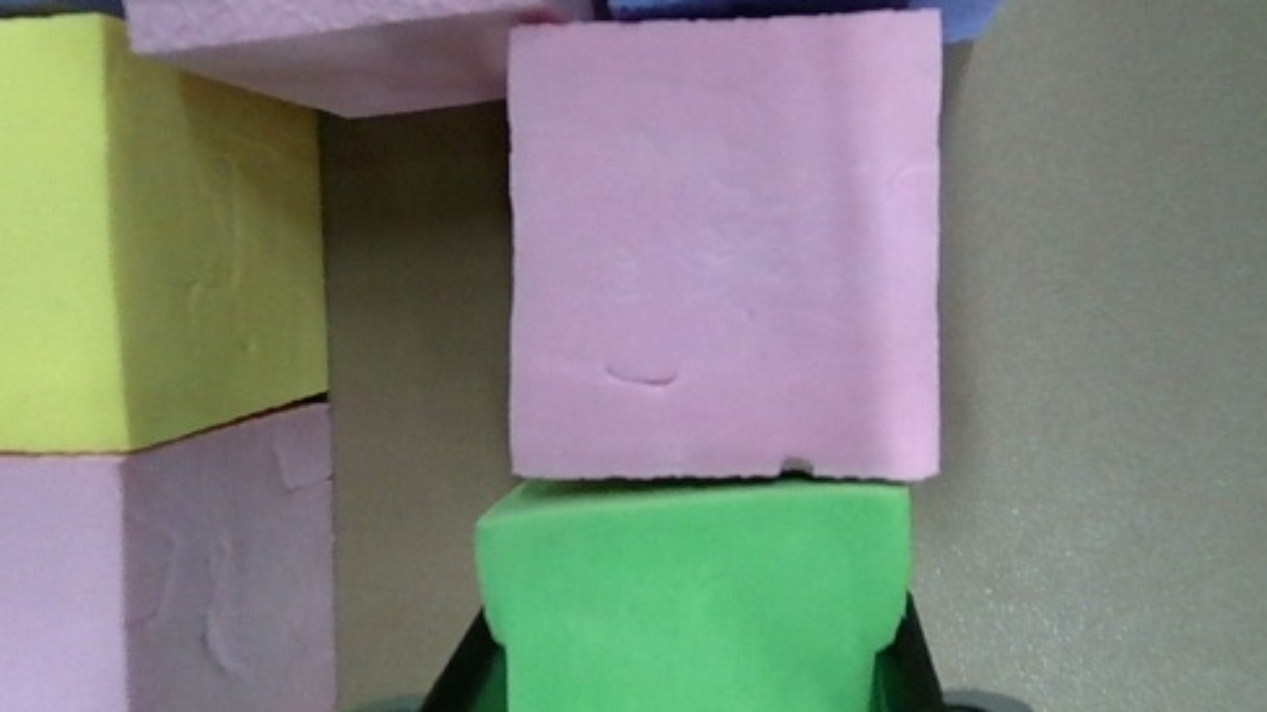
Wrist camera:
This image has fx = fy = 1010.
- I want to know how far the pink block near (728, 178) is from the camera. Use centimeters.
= 13.8
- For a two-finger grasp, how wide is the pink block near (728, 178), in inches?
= 2.3
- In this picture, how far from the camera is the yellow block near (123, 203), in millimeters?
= 147
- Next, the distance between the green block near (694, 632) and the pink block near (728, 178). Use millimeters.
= 62
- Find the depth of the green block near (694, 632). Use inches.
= 5.3
